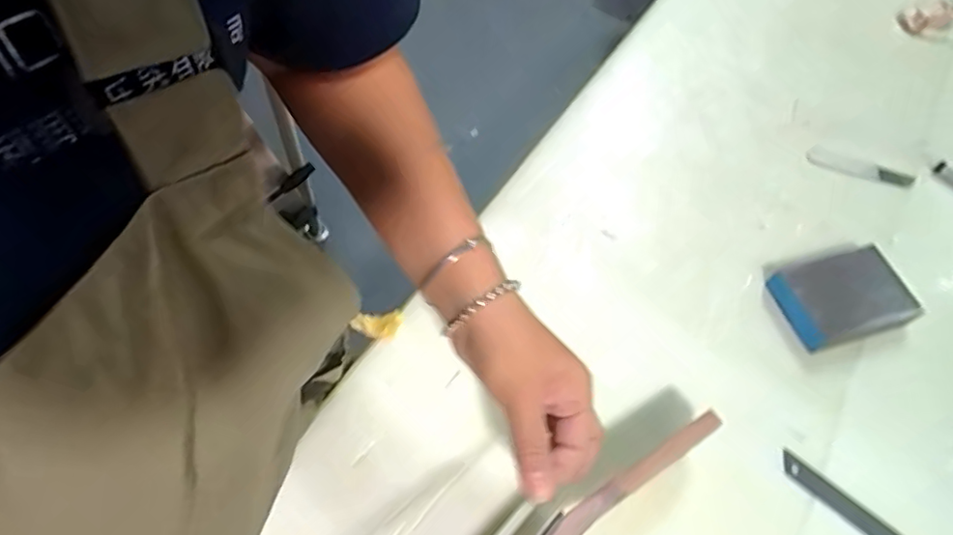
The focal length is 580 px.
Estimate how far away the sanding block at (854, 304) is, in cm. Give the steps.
Edge pixels: (782, 313), (900, 277)
Physical span across the line of sight ≈ 10.1 cm
Span in the image = sqrt((900 - 782)^2 + (313 - 277)^2) = 123 px
Distance = focal length * physical span / span in the image = 580 * 10.1 / 123 = 47.6 cm
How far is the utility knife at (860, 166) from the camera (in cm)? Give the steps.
Edge pixels: (806, 152), (911, 185)
Physical span across the line of sight ≈ 10.6 cm
Span in the image = sqrt((911 - 806)^2 + (185 - 152)^2) = 110 px
Distance = focal length * physical span / span in the image = 580 * 10.6 / 110 = 55.9 cm
